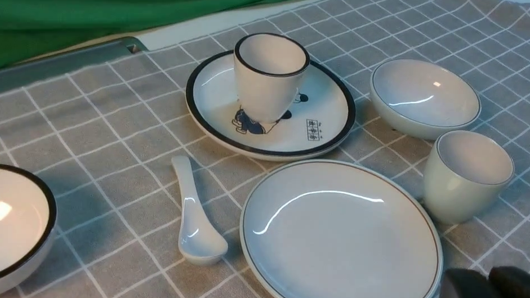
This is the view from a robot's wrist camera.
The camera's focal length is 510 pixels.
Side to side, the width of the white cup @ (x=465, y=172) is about 7.1 centimetres.
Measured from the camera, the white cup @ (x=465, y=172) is 49.6 centimetres away.
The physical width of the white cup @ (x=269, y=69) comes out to 6.7 centimetres.
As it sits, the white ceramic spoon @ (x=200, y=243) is 2.1 centimetres tall.
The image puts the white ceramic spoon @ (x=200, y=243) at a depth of 43.3 centimetres.
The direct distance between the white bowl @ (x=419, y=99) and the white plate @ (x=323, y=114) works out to 13.5 centimetres.
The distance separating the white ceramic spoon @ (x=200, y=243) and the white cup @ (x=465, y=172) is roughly 26.3 centimetres.
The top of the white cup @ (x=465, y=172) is 7.6 centimetres above the table.
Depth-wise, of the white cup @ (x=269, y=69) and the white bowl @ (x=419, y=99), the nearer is the white cup.
